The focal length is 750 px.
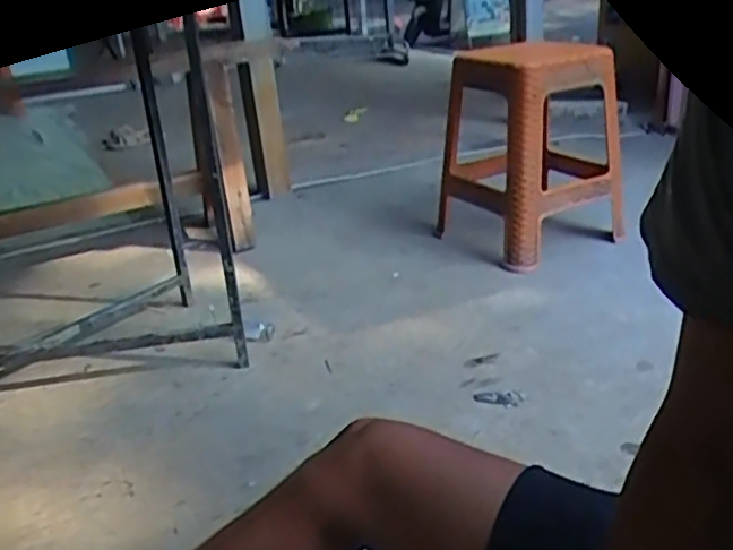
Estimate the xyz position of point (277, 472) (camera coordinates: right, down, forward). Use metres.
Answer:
(-0.135, 0.301, 1.140)

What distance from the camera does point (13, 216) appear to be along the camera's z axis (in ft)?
5.170

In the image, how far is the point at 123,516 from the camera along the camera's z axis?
1038mm

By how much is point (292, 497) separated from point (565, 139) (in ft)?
6.549

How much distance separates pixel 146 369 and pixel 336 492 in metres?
0.803

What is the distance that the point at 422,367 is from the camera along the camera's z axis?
134.2 cm

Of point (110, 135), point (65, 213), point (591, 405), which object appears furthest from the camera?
point (110, 135)

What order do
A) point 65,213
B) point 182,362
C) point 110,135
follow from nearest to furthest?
point 182,362
point 65,213
point 110,135

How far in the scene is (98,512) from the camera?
3.420 feet

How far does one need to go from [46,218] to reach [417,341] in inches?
34.84

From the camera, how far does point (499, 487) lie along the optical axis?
69.3cm

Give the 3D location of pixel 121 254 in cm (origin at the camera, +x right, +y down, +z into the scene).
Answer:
(-59.9, -5.1, 182.8)

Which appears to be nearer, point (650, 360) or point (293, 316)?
point (650, 360)

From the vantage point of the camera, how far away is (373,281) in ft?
5.473

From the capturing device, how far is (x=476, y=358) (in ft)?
4.451

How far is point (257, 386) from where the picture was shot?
1.332 metres

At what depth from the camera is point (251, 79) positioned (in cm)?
199.6

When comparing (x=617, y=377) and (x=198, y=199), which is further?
(x=198, y=199)

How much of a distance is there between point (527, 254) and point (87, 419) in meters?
0.940

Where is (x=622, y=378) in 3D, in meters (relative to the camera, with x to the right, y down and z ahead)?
(0.431, 0.174, 1.258)

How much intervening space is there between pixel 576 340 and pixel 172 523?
780mm

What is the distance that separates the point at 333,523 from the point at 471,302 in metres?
0.943

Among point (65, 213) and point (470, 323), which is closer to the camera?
point (470, 323)
